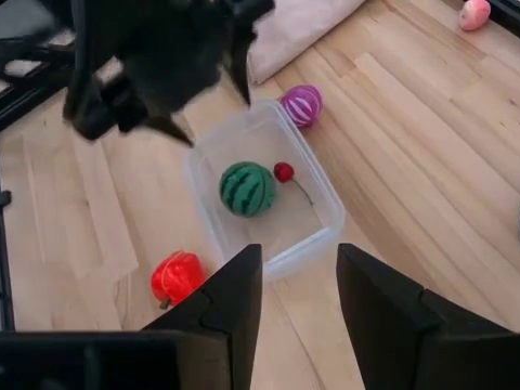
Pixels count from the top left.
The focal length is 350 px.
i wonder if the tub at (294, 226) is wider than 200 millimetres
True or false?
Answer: False.
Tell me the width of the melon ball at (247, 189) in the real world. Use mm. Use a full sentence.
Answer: Side to side, the width of the melon ball at (247, 189) is about 61 millimetres.
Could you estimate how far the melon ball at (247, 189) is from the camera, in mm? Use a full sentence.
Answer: The depth of the melon ball at (247, 189) is 371 millimetres.
